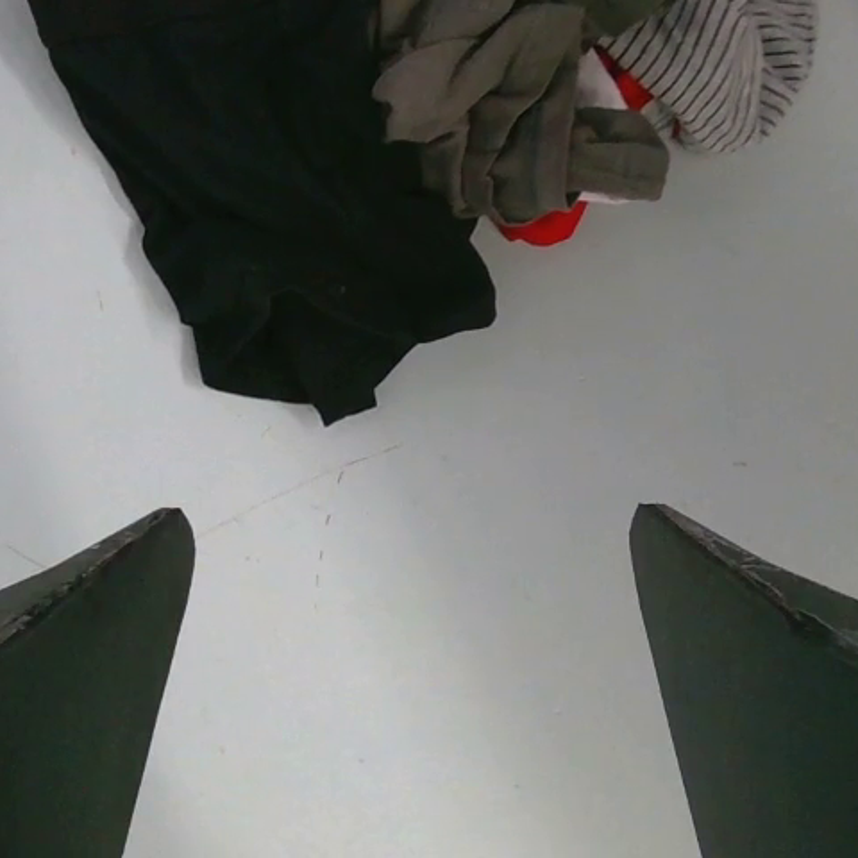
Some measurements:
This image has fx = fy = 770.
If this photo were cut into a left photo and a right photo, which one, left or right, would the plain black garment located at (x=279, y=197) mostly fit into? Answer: Left
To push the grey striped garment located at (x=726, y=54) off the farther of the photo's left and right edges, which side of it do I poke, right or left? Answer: Right
